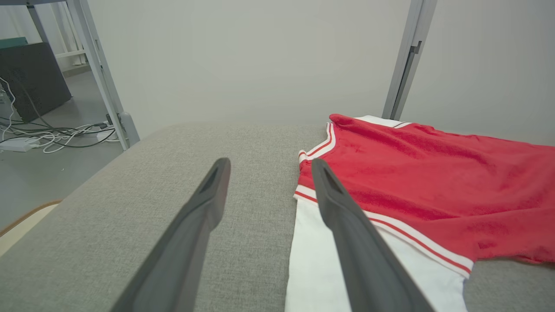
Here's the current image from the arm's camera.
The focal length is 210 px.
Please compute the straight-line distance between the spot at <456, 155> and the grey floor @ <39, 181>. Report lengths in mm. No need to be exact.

approx 1393 mm

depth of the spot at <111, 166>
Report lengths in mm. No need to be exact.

Estimated at 337 mm.

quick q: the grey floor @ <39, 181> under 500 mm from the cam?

no

